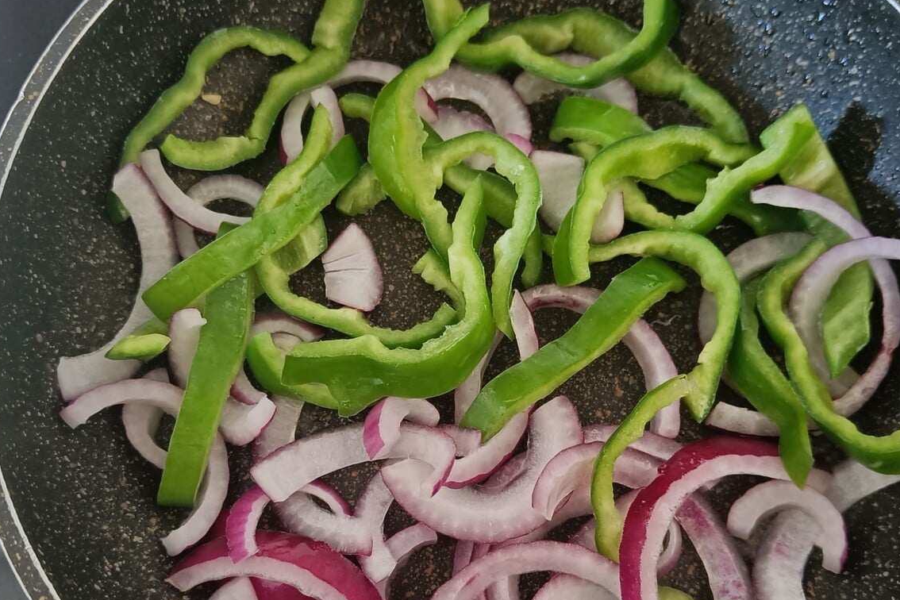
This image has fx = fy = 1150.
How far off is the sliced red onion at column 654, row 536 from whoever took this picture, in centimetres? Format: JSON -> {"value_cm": 26.8}
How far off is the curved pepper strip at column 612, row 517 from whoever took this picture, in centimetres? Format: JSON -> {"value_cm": 27.1}
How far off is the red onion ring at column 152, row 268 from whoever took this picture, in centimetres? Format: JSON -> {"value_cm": 29.1}
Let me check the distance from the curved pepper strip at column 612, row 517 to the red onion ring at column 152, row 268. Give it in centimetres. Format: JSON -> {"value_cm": 13.1}
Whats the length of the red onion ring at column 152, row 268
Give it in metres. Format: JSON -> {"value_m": 0.057}
